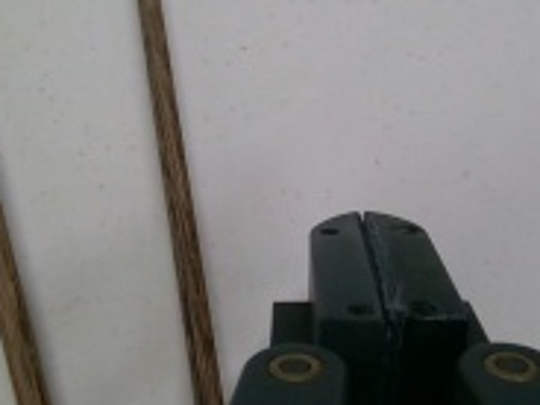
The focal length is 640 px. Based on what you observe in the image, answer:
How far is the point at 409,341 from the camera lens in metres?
0.074

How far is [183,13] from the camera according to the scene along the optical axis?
0.139m

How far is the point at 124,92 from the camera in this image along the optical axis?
0.132 metres

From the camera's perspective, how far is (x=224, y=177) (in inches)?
5.23

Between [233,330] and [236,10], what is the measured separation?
0.069 metres

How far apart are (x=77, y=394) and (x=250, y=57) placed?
7.7cm

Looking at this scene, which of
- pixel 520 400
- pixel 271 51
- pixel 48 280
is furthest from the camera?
pixel 271 51

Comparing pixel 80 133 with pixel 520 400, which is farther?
pixel 80 133

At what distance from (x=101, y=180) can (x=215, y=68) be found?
0.111 ft

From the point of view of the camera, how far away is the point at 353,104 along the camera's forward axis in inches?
5.67

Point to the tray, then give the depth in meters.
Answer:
(500, 83), 0.155 meters

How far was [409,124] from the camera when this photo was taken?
0.480ft

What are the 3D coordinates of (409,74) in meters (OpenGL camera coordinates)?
(0.032, 0.029, -0.149)

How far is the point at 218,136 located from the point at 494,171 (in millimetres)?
65

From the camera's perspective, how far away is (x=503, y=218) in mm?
147

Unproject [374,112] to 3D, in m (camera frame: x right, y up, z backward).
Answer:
(0.024, 0.020, -0.145)

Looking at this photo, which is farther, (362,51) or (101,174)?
(362,51)

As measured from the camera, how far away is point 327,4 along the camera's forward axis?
0.148m
